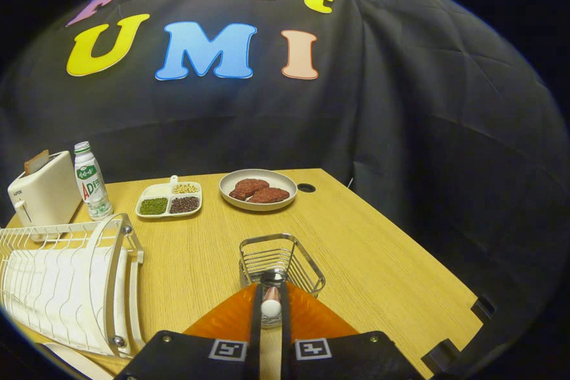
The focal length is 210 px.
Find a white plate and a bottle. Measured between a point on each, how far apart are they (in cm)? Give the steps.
White plate: at (279, 181), depth ≈ 30.2 cm
Bottle: at (99, 197), depth ≈ 18.3 cm
Gap in the image plane ≈ 21.3 cm
Depth gap = 30.2 - 18.3 = 11.9 cm
Distance = √(gap in the image plane² + depth gap²) = √(21.3² + 11.9²) = 24.4 cm
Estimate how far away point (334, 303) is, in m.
0.140
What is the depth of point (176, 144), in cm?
35.2
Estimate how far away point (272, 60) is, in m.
0.334
